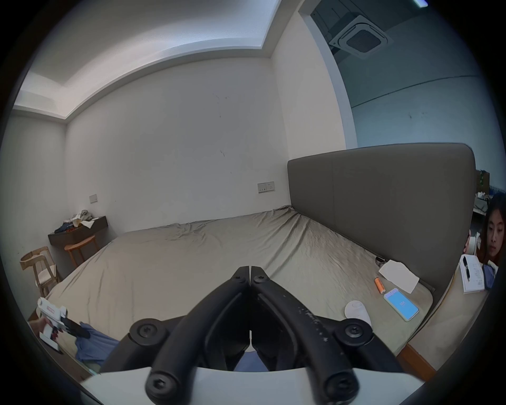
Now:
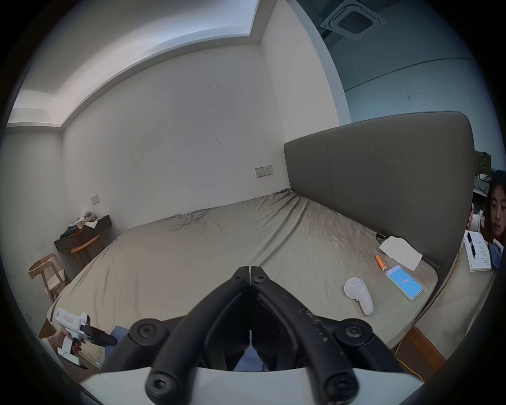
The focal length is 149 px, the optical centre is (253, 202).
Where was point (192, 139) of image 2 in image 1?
[196, 149]
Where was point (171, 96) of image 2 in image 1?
[179, 103]
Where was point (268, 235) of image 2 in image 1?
[270, 253]
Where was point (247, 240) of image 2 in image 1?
[247, 258]
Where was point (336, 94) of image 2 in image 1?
[345, 117]
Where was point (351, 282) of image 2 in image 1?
[352, 305]
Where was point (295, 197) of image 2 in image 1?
[295, 215]
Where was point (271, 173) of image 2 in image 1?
[273, 189]
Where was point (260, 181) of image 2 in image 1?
[262, 196]
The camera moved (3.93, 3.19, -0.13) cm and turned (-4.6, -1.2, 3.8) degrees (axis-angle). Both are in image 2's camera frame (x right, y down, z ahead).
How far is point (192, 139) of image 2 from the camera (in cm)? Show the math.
Same point in image 1: (196, 149)
Lens distortion: too large to triangulate
Depth by eye: about 133.7 cm
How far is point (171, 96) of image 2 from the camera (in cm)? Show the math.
Same point in image 1: (179, 103)
Lens distortion: too large to triangulate
Depth by eye: about 117.4 cm
